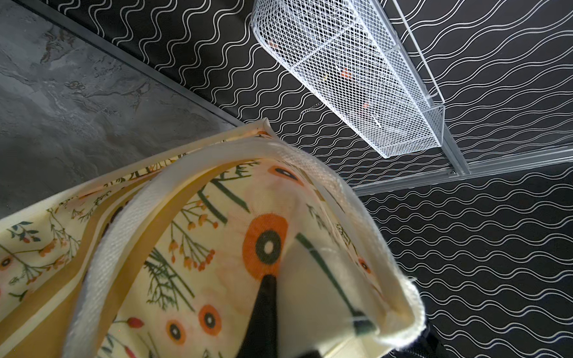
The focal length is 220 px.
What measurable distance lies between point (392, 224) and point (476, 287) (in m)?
0.292

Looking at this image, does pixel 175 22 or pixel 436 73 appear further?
pixel 436 73

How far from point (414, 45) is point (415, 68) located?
5.5 centimetres

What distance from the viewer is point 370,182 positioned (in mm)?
978

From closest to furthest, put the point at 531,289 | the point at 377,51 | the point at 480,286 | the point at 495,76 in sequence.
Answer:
the point at 377,51 < the point at 495,76 < the point at 531,289 < the point at 480,286

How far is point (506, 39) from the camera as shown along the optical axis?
0.376 meters

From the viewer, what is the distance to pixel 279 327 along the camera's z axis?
0.070m

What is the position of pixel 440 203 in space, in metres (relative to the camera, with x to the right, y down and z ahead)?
(0.555, 0.082, 0.803)

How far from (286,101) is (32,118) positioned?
1.512ft

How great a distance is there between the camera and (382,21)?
0.330 m

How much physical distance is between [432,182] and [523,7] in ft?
1.953

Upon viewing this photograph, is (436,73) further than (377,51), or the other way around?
(436,73)

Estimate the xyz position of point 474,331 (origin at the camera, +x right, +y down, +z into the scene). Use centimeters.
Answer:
(53.1, 40.1, 64.6)

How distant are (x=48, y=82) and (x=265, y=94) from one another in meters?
0.390

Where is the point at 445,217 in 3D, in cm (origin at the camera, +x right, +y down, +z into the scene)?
(55.5, 12.4, 77.6)

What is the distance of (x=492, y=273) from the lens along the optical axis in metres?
0.656

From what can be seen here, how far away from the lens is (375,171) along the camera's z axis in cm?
87.2

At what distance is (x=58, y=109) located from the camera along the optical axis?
0.335 metres

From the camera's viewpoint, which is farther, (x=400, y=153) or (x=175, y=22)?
(x=400, y=153)

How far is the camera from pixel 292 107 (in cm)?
57.3

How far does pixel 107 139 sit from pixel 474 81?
2.405ft

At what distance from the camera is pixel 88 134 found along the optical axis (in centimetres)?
35.7

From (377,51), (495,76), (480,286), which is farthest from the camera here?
(480,286)
